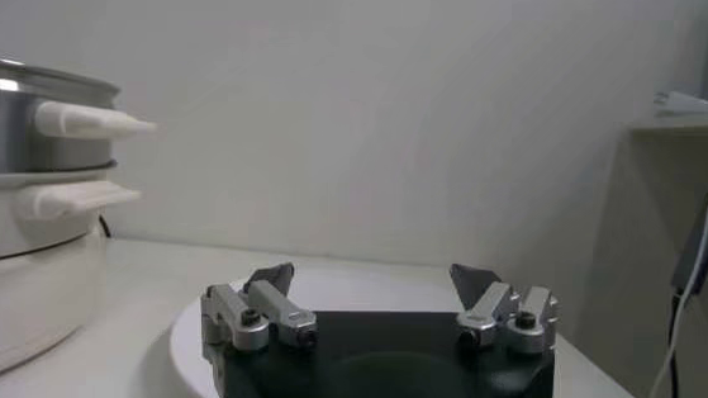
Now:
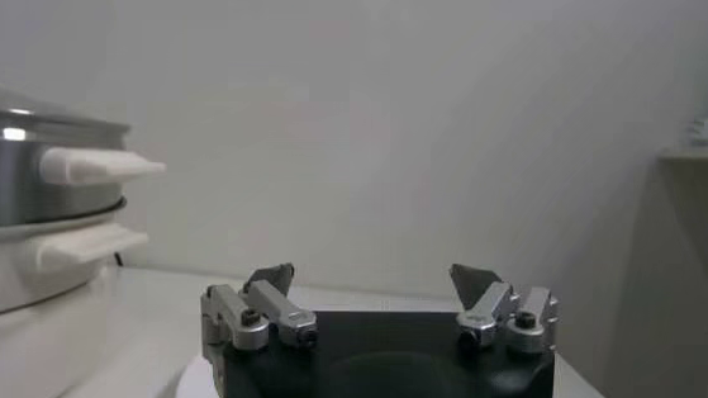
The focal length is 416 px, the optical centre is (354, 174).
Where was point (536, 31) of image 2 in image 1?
[514, 5]
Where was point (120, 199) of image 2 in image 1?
[111, 160]
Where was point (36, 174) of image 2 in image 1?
[31, 124]
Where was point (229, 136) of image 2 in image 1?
[214, 107]
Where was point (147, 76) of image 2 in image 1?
[130, 47]
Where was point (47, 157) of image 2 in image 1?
[42, 109]
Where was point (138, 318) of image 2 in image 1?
[128, 281]
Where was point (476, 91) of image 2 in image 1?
[456, 64]
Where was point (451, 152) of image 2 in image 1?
[432, 124]
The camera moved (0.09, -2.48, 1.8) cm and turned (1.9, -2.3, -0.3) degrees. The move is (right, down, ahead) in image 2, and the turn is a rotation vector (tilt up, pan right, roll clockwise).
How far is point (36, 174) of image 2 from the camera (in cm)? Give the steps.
Same point in image 1: (31, 124)
Lens distortion: small
With the camera's turn undone = (31, 124) rotated by (-1.9, 2.3, 0.3) degrees = (58, 138)
Shift in y = 138 - 174 = -36 px
Pixels from centre = 138 - 174 = -36 px
Depth = (focal length * move down - pixels from centre * move ahead) / shift = (416 * (-2.48) - (-36) * 1.8) / (-36) = (-1031.68 - (-64.8)) / (-36) = -966.88 / (-36) = 26.9 cm
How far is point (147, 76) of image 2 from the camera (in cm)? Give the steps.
Same point in image 1: (130, 47)
Lens distortion: small
With the camera's turn undone = (130, 47) rotated by (-1.9, 2.3, 0.3) degrees = (154, 63)
Shift in y = 63 - 76 = -13 px
Pixels from centre = 63 - 174 = -111 px
Depth = (focal length * move down - pixels from centre * move ahead) / shift = (416 * (-2.48) - (-111) * 1.8) / (-13) = (-1031.68 - (-199.8)) / (-13) = -831.88 / (-13) = 64.0 cm
